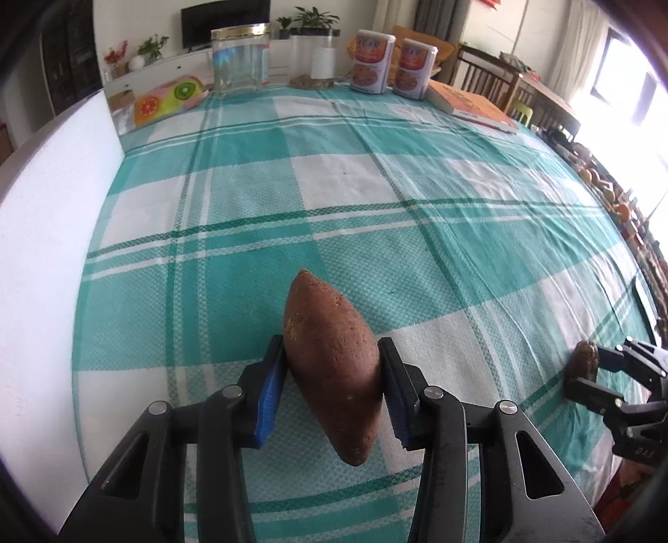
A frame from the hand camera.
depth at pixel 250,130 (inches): 9.8
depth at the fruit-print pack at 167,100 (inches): 10.1
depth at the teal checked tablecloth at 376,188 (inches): 8.1
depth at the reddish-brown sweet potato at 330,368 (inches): 3.6
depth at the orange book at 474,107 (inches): 14.6
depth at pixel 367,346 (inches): 3.9
